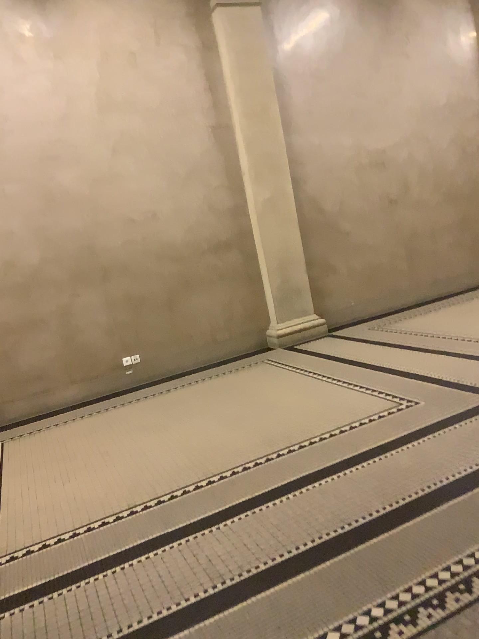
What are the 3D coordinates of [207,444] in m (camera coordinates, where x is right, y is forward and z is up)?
(-0.22, 3.78, -0.94)

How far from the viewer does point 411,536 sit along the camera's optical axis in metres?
2.25

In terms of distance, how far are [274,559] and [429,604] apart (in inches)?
26.0

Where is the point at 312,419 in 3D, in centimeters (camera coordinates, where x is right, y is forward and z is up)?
(54, 387, -78)

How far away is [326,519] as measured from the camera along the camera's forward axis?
2.49 m

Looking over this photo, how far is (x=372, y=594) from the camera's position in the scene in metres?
1.96

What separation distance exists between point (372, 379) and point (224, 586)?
2749mm

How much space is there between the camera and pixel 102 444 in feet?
13.7

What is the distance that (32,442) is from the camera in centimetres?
460

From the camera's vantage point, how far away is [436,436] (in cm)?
315

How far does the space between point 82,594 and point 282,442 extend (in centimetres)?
163

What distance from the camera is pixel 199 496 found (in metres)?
2.99

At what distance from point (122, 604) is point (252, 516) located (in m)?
0.75

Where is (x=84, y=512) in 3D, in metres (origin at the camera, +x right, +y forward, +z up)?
(-0.89, 3.07, -1.15)

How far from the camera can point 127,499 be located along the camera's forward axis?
3.13 m

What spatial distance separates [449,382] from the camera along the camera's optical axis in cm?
411
